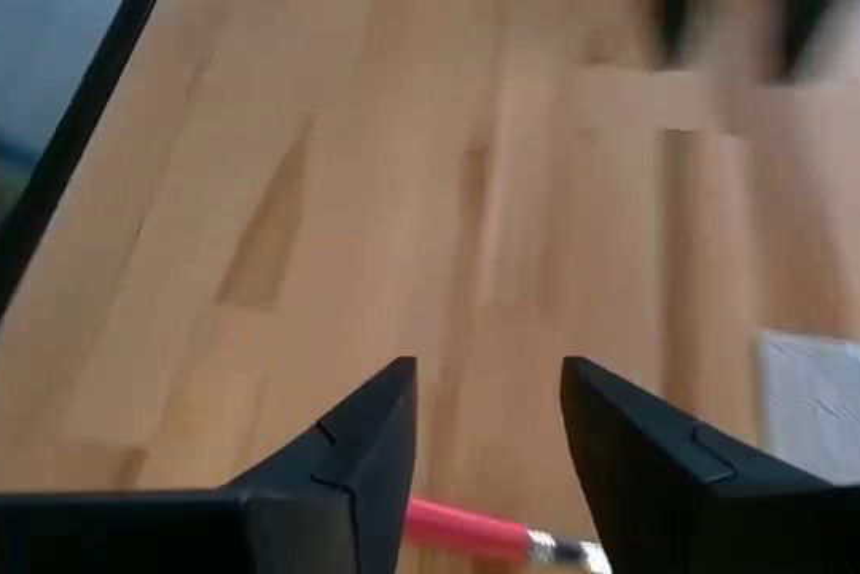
If the hand keeps moving straight where it points, how far until the fingertips are level with the pink handle at x=462, y=523? Measure in cm.

Roughly 6.0 centimeters.

Gripper needs to face the pink handle at x=462, y=523. What's the shift across and up/down? Measure in cm.

Needs 0.5 centimeters to the left and 10.1 centimeters down to point at the pink handle at x=462, y=523.

